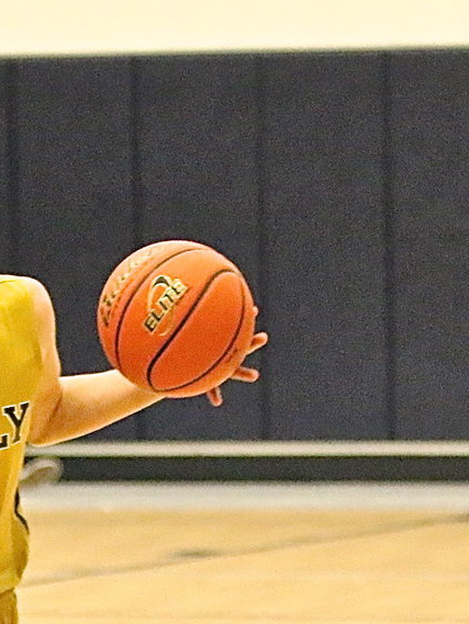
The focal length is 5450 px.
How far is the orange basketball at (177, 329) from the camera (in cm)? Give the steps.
Endpoints: (96, 319), (255, 319)
Real size ≈ 26.5 cm
Size in pixels = 255 - 96 = 159 px
Distance from the camera = focal length * real size / size in pixels = 5450 * 26.5 / 159 = 908.3 cm
